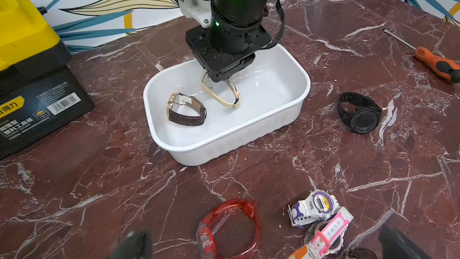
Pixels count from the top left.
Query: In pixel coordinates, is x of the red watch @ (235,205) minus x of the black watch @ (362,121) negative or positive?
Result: negative
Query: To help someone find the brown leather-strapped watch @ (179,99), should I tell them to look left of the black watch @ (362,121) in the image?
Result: yes
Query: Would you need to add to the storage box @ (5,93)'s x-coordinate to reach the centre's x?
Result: yes
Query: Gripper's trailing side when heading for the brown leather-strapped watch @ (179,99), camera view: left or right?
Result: right
